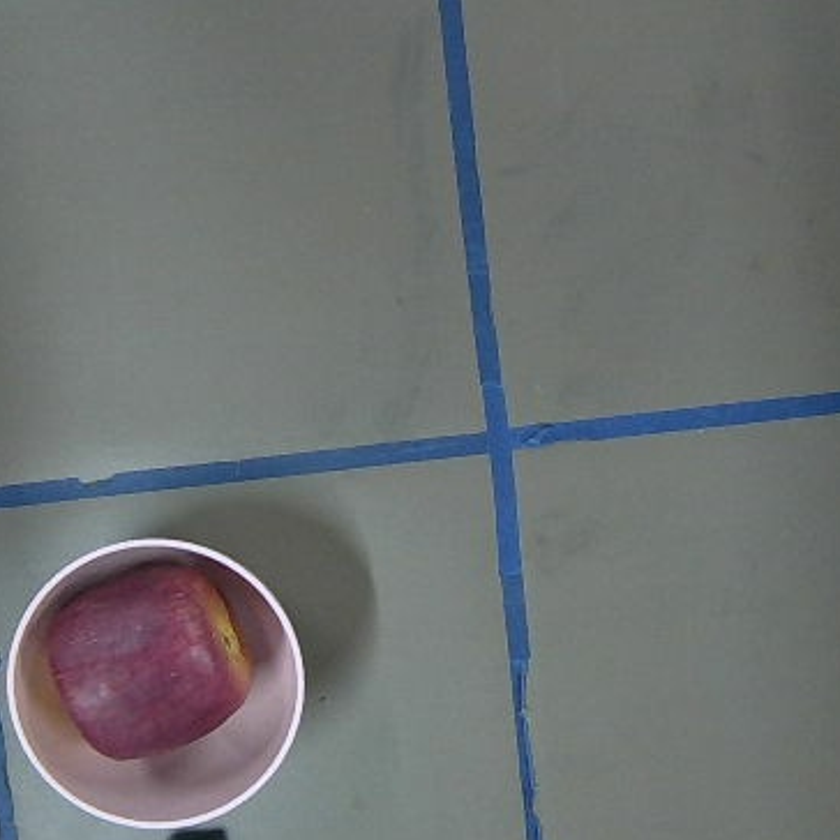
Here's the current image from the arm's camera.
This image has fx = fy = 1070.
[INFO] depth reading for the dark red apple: 43 cm
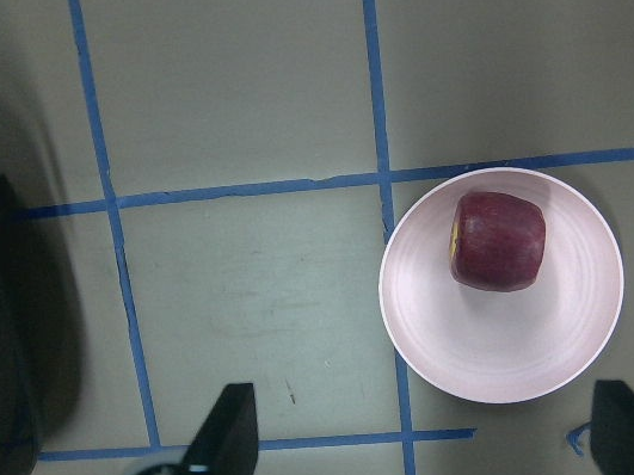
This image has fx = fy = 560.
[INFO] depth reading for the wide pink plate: 49 cm
